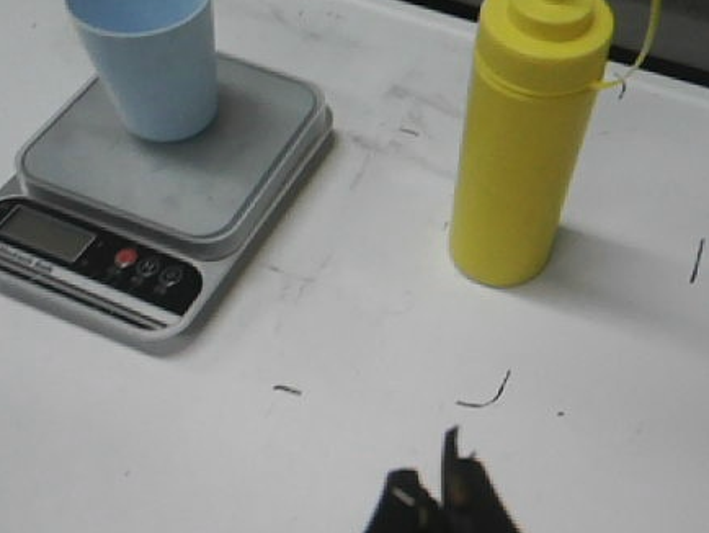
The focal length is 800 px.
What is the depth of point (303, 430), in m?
0.419
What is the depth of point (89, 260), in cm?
44.6
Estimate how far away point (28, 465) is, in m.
0.399
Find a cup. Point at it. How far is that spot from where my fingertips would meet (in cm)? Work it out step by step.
Where the fingertips would meet: at (443, 528), depth ≈ 11.7 cm
Cup: at (139, 7), depth ≈ 45.7 cm
Ahead = object depth − fingertip depth = 45.7 − 11.7 = 34.0 cm
Right of the fingertips ≈ -16.3 cm
Down from the fingertips ≈ -20.1 cm
Total distance = √(ahead² + right² + down²) = √(34.0² + (-16.3)² + (-20.1)²) = 42.7 cm
